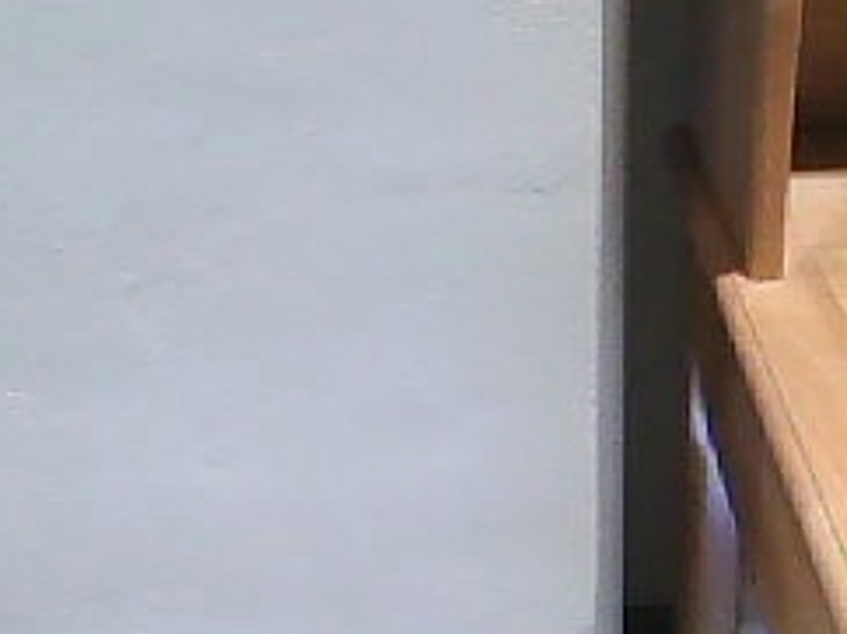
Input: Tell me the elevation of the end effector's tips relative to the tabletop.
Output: Roughly 201 millimetres.
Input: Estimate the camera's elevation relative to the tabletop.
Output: Roughly 288 millimetres.
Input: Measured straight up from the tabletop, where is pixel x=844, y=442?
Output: Roughly 0 millimetres.
